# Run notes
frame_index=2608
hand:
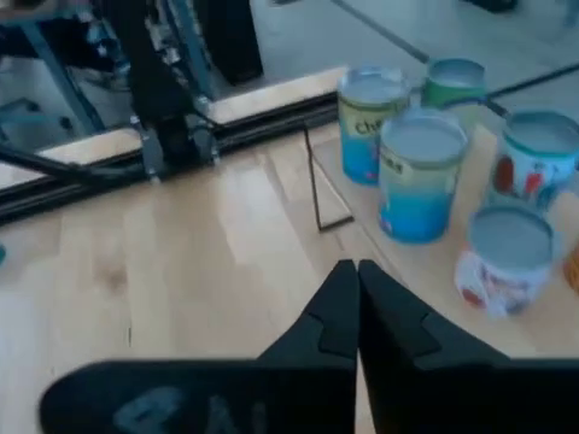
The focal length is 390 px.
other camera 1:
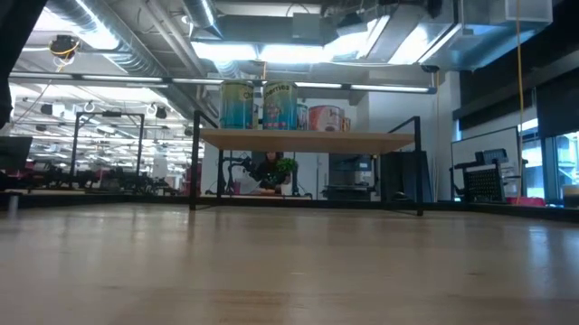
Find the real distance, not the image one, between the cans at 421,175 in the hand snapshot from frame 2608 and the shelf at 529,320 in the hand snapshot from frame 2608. 137 mm
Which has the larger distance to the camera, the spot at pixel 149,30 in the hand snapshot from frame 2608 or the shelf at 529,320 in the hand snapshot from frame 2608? the spot at pixel 149,30 in the hand snapshot from frame 2608
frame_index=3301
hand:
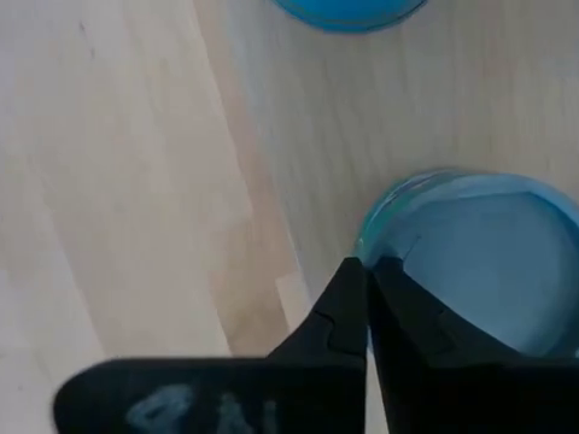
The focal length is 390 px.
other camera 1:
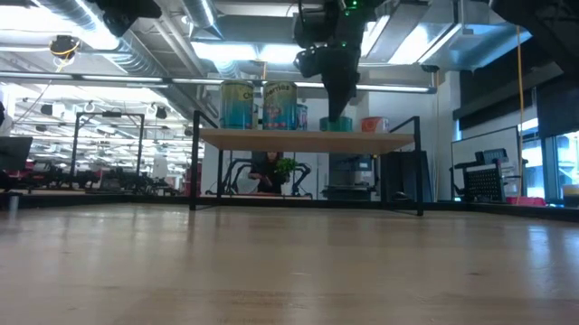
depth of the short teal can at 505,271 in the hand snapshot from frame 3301 112 mm
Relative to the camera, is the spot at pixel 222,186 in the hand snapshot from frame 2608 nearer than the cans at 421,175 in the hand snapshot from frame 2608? nope
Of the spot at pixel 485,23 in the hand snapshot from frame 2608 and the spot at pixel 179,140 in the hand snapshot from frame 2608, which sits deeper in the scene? the spot at pixel 485,23 in the hand snapshot from frame 2608
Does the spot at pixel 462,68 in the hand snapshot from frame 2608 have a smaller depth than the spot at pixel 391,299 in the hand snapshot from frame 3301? nope
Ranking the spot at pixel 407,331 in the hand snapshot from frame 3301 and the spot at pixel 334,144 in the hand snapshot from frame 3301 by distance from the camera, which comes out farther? the spot at pixel 334,144 in the hand snapshot from frame 3301
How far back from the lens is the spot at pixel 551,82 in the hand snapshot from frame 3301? 112 mm
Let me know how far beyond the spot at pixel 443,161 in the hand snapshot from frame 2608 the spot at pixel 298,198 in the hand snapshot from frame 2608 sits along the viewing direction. 339 mm
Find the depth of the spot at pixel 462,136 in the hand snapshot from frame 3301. 118 mm
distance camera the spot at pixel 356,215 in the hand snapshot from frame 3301 125 mm
